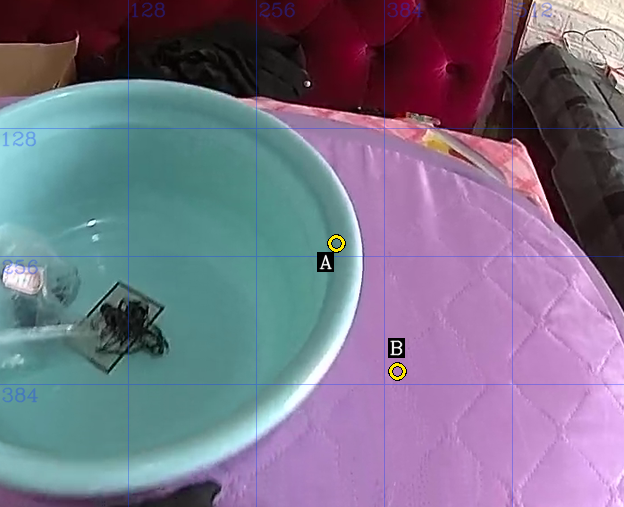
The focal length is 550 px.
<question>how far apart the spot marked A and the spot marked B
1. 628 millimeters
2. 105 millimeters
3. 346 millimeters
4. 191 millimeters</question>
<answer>2</answer>
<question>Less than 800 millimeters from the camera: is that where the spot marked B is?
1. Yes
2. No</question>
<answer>1</answer>
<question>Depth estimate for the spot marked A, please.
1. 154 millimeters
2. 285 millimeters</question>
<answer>2</answer>
